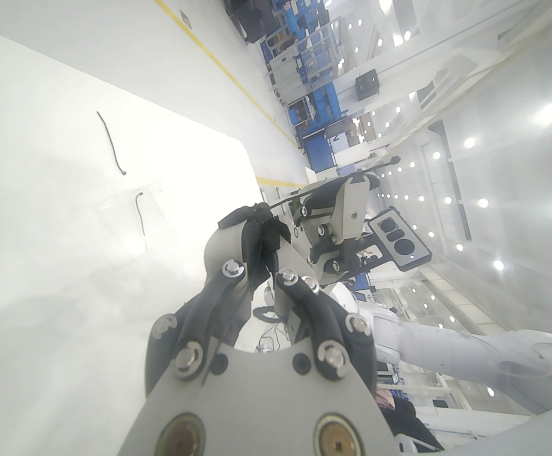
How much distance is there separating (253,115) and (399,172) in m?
5.314

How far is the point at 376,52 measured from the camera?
4.477 metres

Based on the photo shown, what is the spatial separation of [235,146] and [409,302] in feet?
22.405

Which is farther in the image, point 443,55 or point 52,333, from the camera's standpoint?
point 443,55

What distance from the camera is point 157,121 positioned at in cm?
39.1

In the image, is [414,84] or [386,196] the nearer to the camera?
[414,84]

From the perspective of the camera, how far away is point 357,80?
14.724 feet

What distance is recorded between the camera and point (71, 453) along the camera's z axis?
0.583ft

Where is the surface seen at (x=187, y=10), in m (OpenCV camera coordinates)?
(-0.817, -2.258, 2.006)

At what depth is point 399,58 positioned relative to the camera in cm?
414.8

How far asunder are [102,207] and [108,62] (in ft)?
4.536

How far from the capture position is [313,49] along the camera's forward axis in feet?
13.914

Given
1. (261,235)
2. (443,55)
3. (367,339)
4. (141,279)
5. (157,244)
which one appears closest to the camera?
(367,339)

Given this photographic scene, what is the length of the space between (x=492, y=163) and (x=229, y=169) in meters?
6.007

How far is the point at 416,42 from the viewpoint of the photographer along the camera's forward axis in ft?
13.022

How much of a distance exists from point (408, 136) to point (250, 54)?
478.1 centimetres

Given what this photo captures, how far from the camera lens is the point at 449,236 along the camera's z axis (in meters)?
5.348

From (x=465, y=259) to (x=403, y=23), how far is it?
5762 mm

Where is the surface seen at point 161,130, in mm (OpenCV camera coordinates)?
(-213, -198, 395)

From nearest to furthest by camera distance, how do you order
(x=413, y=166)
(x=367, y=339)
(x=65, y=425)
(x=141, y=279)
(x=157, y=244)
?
(x=367, y=339) < (x=65, y=425) < (x=141, y=279) < (x=157, y=244) < (x=413, y=166)

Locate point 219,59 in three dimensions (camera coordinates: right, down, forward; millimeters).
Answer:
(-575, -2088, 2409)

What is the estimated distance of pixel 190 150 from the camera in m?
0.461
